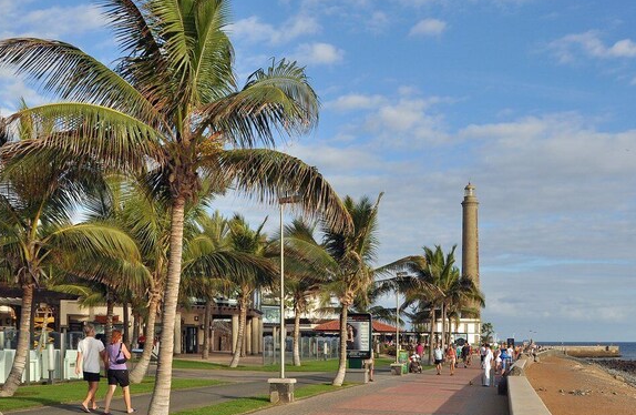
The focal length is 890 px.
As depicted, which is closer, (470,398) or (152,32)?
(152,32)

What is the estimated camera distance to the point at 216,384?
2603cm

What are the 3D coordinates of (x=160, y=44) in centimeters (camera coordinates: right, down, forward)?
(-258, -266, 1460)

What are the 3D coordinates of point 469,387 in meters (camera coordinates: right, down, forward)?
(4.88, 5.81, 28.95)

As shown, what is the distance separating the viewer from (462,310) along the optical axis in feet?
260

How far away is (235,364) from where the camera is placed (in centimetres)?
3906

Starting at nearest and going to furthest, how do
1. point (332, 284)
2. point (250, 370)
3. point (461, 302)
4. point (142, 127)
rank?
point (142, 127) < point (332, 284) < point (250, 370) < point (461, 302)

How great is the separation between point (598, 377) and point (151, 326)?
114 ft

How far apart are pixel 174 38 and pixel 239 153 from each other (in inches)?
84.9

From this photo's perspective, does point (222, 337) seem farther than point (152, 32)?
Yes

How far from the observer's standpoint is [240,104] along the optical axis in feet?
47.6

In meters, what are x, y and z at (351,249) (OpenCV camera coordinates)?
(1.09, 1.34, 28.78)

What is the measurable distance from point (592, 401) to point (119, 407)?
15.0 meters

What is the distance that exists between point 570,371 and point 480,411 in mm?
39587

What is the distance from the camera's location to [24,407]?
17.1 metres

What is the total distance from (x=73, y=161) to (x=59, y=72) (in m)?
2.96

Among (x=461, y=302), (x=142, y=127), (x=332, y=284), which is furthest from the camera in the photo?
(x=461, y=302)

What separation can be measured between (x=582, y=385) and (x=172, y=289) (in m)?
27.7

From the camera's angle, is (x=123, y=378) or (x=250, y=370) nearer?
(x=123, y=378)

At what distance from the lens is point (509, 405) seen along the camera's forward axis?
17.8 m

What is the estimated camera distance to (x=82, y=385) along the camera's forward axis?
2345cm

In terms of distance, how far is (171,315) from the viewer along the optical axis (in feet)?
48.7

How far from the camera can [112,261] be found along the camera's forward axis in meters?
23.5
